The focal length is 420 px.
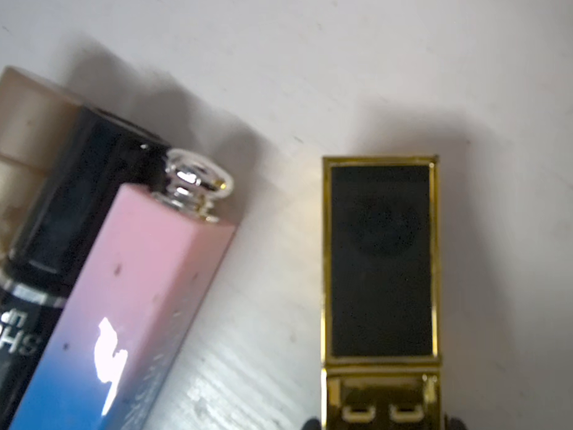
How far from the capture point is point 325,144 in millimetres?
101

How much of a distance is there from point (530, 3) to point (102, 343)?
0.12 m

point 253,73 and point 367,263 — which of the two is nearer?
point 367,263

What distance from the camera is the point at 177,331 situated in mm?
104

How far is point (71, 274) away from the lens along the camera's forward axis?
0.10 m

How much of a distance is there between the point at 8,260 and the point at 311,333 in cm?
6.7

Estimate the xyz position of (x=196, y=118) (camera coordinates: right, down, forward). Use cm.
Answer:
(-2.1, -2.2, 11.1)

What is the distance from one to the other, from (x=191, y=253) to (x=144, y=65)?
5.1cm

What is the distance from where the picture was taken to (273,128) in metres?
0.10

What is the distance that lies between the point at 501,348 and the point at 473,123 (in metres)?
0.05

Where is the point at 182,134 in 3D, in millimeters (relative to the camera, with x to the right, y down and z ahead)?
(-24, -19, 112)

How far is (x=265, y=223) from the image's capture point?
105 mm

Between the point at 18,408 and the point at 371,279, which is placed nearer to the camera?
the point at 371,279

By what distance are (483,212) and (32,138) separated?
0.10 meters

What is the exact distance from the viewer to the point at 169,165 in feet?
0.32

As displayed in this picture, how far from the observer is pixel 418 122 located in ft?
0.31

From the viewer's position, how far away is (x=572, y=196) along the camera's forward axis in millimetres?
85

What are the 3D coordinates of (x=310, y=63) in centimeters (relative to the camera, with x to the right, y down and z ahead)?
(0.7, -3.5, 10.2)

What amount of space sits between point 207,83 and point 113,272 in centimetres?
4.6

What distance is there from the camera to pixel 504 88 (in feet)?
0.29
